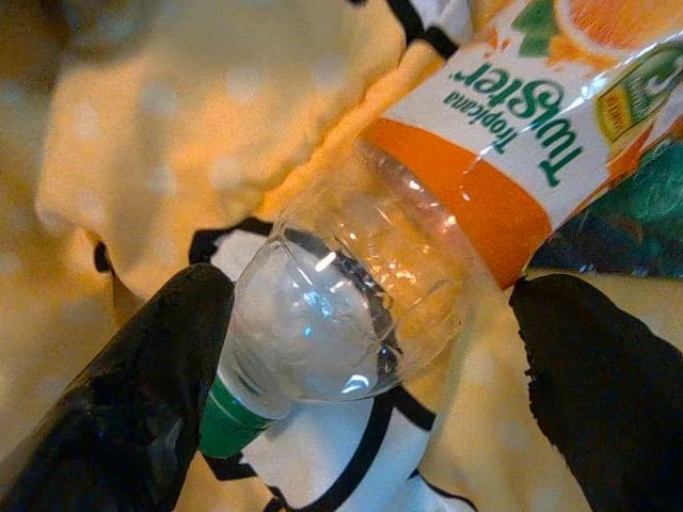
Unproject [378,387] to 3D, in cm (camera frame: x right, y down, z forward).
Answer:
(1.0, 3.7, 11.9)

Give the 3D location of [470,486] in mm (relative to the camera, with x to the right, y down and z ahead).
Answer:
(41, 75, 138)

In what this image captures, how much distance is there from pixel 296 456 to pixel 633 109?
0.418ft

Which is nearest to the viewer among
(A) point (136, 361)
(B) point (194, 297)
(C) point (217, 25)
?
(A) point (136, 361)

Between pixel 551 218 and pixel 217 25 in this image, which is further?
pixel 217 25

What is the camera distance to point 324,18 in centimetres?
11.0

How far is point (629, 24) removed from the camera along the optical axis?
0.081 meters

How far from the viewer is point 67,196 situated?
127 mm

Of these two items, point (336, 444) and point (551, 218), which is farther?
point (336, 444)

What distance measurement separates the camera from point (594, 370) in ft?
0.242

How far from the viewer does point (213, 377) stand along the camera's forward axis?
85 mm

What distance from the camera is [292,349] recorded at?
0.350 feet

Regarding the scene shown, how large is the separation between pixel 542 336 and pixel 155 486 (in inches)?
2.92

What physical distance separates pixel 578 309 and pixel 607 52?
0.162 ft

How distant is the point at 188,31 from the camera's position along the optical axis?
4.40 inches

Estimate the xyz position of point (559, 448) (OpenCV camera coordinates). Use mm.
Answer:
(42, 37, 82)

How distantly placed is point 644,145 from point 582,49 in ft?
0.080

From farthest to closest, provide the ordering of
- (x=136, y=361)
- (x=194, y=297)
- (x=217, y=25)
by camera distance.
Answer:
(x=217, y=25) → (x=194, y=297) → (x=136, y=361)

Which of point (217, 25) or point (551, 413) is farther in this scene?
point (217, 25)

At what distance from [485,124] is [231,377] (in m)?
0.087

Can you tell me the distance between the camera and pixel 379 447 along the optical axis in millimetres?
130

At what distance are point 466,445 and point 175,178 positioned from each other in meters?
0.119

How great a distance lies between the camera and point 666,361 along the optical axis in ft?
0.218
